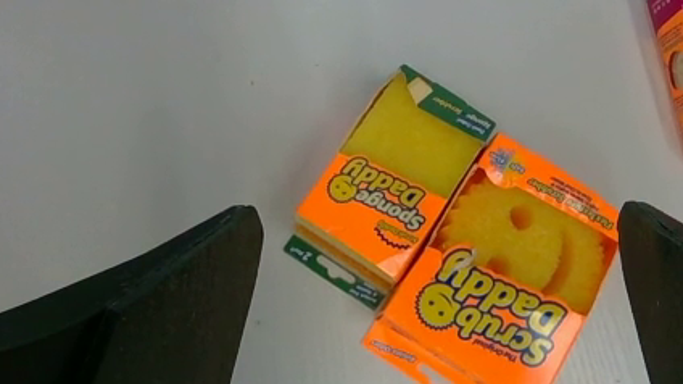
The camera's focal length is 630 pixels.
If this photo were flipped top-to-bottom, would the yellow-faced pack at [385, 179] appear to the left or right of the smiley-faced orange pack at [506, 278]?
left

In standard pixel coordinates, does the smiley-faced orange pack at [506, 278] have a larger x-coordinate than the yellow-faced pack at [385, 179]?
yes

